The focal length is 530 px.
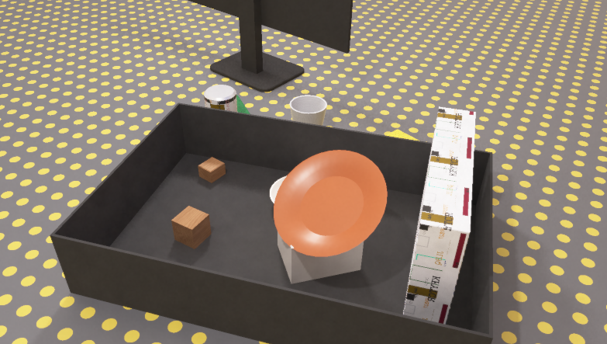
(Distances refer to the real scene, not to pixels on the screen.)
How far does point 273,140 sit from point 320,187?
0.231 m

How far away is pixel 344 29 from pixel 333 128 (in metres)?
0.317

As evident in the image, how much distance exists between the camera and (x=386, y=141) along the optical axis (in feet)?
3.196

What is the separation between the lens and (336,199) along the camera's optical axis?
2.711 feet

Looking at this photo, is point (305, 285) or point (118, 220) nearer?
point (305, 285)

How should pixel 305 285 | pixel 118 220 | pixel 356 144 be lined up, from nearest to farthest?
pixel 305 285 < pixel 118 220 < pixel 356 144

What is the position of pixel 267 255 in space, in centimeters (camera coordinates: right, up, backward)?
(-5.9, -13.8, -88.7)

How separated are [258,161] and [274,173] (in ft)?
0.138

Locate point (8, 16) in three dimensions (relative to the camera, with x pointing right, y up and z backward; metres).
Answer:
(-0.973, 0.512, -1.755)

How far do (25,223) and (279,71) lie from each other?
2.434 feet

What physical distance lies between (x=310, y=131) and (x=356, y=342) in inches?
17.11

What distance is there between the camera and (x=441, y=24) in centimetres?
174.5

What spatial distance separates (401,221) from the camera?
0.960 meters

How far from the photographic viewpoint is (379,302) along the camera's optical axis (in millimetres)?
810

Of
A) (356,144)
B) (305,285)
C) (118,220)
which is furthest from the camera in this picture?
(356,144)

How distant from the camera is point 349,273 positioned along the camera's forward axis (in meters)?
0.857

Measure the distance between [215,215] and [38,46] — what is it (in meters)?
0.968

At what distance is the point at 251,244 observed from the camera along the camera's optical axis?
90.7 centimetres

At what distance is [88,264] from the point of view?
0.762m

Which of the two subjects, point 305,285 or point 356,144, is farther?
point 356,144

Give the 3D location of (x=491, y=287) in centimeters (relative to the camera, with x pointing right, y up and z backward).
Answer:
(23.9, -14.7, -68.4)

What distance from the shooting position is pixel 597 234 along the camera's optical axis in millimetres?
946
